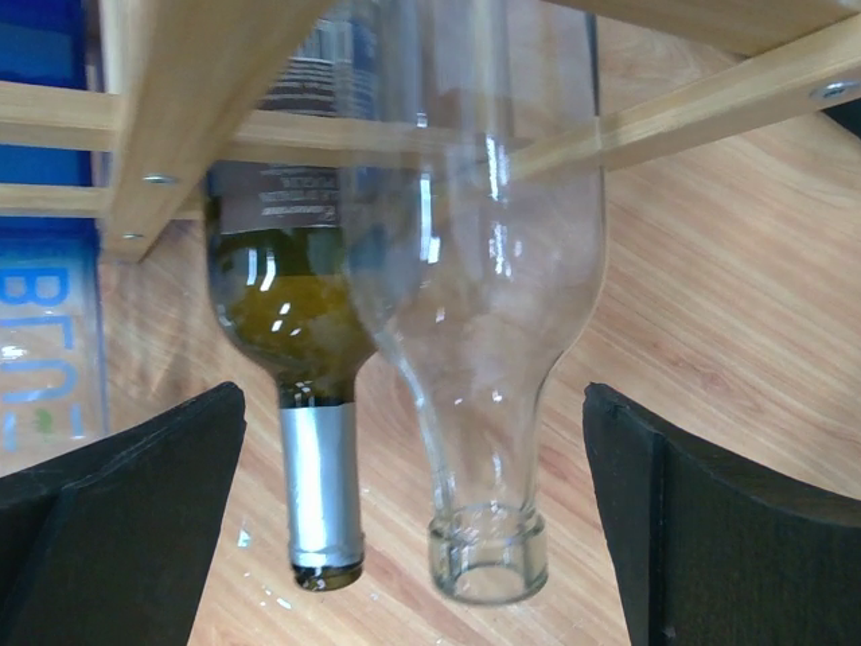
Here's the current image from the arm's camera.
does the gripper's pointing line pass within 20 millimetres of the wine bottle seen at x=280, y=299 no
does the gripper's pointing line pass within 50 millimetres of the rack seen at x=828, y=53 no
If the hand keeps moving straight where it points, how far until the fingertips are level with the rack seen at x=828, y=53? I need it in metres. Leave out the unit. 0.02
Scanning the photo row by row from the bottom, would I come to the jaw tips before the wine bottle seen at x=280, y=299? yes
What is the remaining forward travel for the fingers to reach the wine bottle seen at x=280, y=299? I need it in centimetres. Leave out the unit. 5
